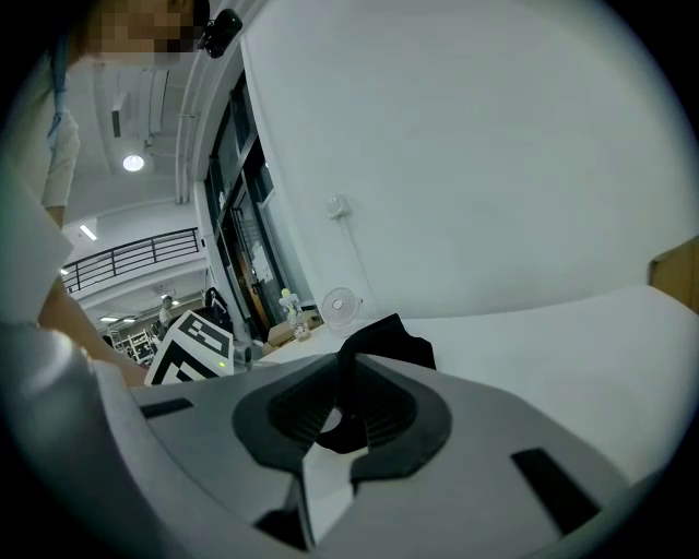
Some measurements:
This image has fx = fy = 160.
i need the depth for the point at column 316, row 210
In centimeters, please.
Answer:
76.4 centimeters.
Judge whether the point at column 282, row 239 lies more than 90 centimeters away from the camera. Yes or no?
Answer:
Yes.
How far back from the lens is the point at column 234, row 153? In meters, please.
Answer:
2.031 meters.
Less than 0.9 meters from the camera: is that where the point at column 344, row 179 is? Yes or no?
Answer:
Yes.
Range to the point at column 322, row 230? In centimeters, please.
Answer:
77.5 centimeters.
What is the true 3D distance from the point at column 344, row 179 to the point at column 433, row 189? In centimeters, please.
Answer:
35.4 centimeters.
